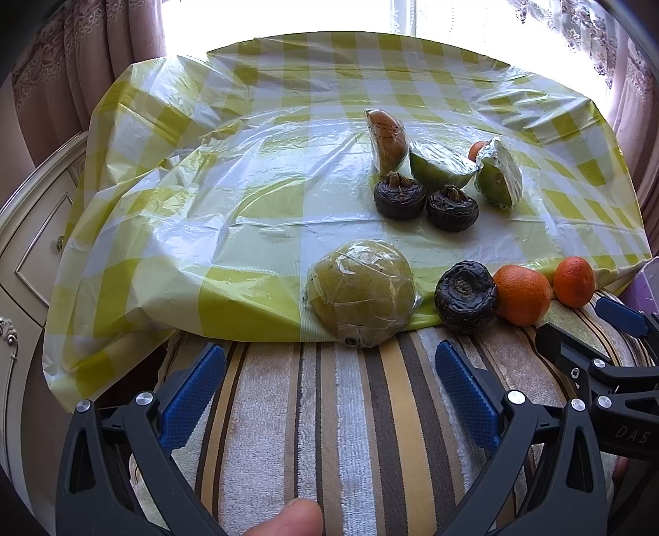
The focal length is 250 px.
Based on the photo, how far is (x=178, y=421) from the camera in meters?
0.06

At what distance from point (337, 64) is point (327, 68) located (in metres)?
0.03

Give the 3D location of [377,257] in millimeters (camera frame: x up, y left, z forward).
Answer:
(8, -23, 125)

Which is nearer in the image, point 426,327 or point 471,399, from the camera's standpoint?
point 471,399

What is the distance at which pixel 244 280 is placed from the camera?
0.14 metres

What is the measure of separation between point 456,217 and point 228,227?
0.550 ft

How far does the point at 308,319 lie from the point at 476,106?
582 millimetres

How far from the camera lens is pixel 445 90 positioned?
1.364 feet

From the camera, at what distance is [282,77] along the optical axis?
16.29 inches

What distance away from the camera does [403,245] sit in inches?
6.59

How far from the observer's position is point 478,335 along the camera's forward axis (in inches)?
4.67

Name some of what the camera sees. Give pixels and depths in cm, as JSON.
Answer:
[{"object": "wrapped pear", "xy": [361, 297], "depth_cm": 11.6}]

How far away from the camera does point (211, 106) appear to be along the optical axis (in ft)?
1.15

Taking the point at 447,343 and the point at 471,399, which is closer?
the point at 471,399

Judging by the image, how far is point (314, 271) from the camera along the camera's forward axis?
132 millimetres

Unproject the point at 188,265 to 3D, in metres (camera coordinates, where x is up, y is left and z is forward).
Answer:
(0.005, 0.086, 0.136)

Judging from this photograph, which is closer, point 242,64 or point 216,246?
point 216,246

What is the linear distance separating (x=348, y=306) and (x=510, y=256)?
0.451ft
